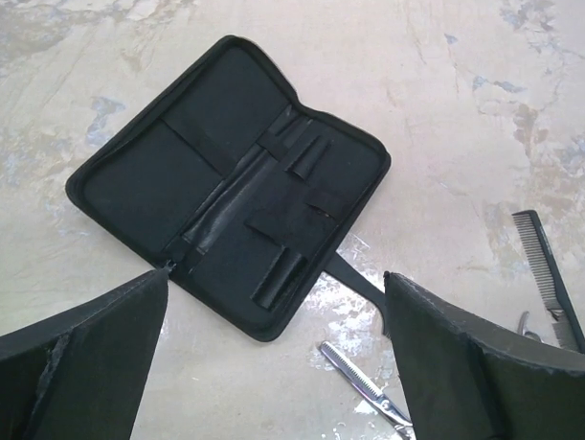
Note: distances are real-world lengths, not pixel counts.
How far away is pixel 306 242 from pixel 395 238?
0.310ft

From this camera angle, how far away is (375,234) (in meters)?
0.358

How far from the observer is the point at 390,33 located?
458 mm

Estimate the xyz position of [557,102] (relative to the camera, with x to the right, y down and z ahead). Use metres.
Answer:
(0.329, -0.146, 0.456)

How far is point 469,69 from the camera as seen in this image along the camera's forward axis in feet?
1.492

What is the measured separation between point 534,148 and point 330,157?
0.250 m

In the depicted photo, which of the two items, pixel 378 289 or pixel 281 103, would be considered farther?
pixel 281 103

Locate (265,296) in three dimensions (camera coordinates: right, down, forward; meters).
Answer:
(-0.022, 0.062, 0.303)

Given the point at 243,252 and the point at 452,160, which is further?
the point at 452,160

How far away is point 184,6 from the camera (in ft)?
1.404

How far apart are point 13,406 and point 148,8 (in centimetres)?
46.1

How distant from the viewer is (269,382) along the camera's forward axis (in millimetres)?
298

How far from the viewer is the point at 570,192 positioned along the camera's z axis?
1.339ft

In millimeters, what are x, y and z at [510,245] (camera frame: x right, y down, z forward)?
(221, 26, 374)

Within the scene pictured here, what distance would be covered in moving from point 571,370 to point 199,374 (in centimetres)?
28.4

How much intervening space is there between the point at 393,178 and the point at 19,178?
35.0cm

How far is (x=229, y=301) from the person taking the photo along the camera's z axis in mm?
303

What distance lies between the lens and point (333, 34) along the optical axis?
1.459 feet

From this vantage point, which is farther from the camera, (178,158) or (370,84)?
(370,84)

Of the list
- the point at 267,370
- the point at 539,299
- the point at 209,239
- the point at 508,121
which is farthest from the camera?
the point at 508,121

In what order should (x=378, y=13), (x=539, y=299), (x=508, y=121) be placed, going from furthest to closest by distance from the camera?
1. (x=378, y=13)
2. (x=508, y=121)
3. (x=539, y=299)

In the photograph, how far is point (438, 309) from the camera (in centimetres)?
10.1

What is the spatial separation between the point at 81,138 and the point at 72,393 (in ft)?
1.078
